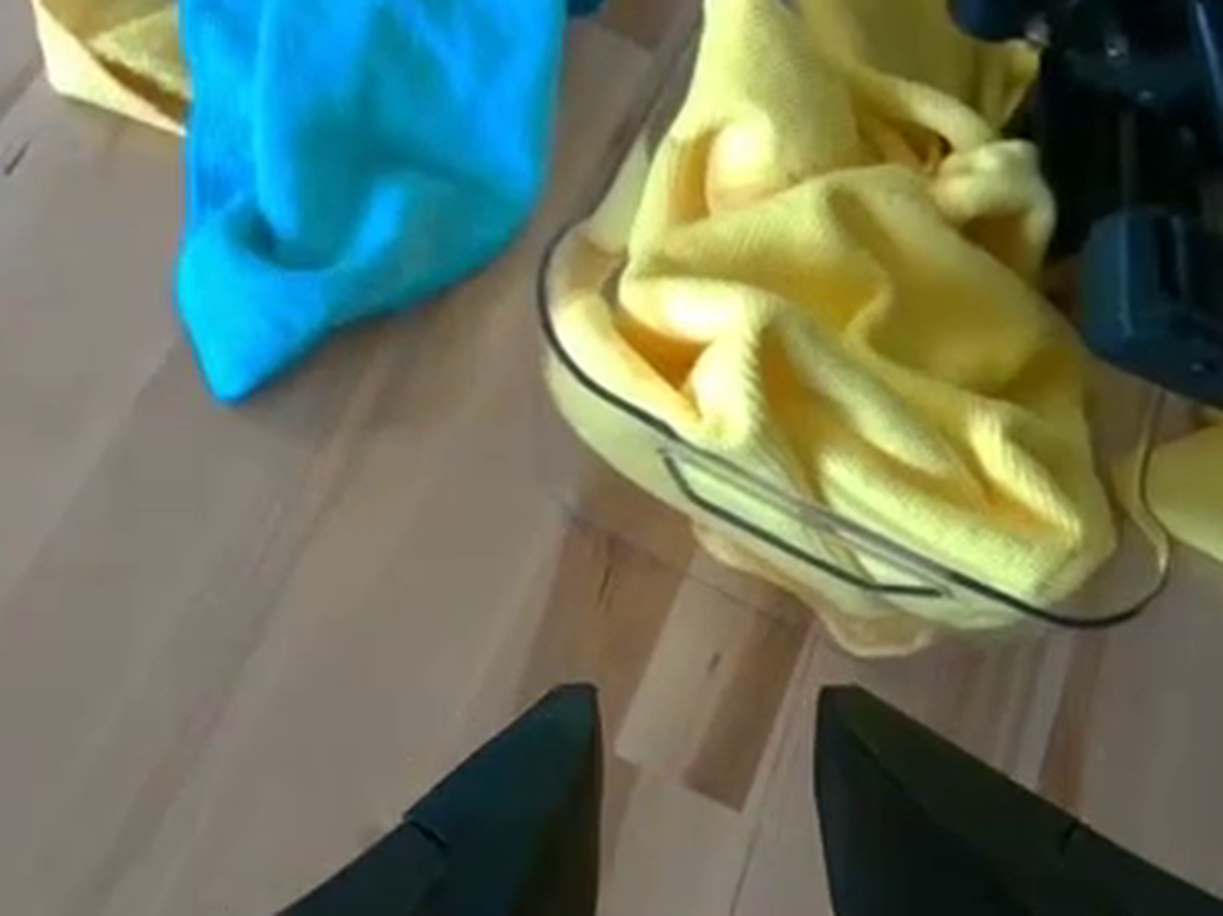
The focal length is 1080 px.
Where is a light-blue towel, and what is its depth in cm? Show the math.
Location: (375, 54)
Endpoints: (190, 175), (540, 175)
Size in the image = 540 - 190 = 350 px
Actual size ~ 11.4 cm
Depth = focal length * actual size / size in the image = 1080 * 11.4 / 350 = 35.2 cm
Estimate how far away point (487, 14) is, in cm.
34.7
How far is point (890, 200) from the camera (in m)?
0.26
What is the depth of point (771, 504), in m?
0.26
